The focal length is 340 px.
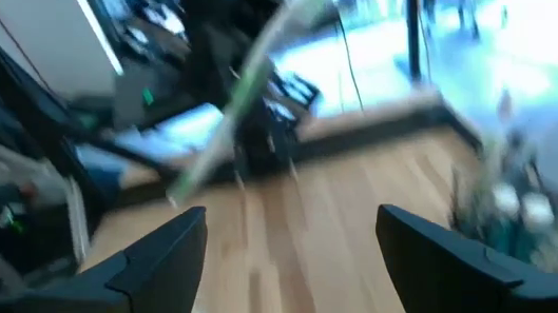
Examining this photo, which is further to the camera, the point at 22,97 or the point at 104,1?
the point at 104,1

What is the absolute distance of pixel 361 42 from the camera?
135.87 inches

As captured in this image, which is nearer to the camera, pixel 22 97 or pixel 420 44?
pixel 22 97

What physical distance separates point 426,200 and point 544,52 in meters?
2.716

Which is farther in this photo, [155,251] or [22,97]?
[22,97]

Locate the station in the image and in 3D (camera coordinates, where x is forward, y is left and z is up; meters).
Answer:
[506, 197], at (0.378, -0.247, -0.045)

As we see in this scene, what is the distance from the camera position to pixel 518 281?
0.203ft

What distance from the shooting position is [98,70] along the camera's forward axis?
3.367 meters

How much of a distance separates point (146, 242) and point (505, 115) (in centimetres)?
40.7

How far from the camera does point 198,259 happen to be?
0.313ft

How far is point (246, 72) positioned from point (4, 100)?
1.667 feet

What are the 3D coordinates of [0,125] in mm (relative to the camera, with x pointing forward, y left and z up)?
(1147, 979, 107)

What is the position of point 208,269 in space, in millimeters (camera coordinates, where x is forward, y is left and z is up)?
(530, 111, -177)

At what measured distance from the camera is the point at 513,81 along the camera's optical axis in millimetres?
2314

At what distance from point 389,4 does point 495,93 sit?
1.773 metres

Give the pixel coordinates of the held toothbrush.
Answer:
[249, 85]

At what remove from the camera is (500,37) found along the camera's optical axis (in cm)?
289.0

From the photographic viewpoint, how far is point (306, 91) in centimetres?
33.0

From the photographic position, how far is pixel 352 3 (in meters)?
3.585
